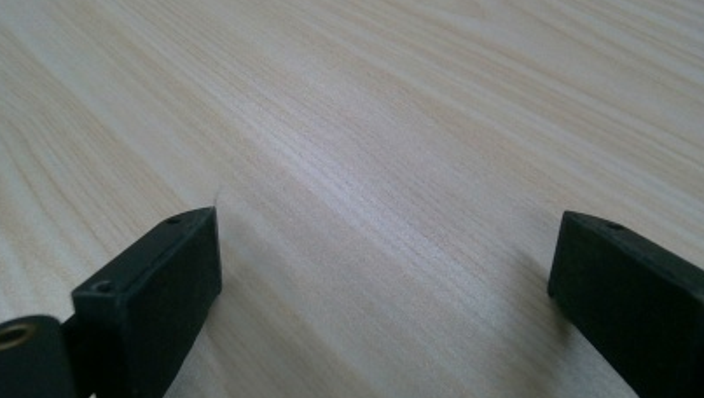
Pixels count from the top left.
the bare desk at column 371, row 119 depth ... 0.127 m
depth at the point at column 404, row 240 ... 0.107 m
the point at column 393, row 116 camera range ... 0.127 m
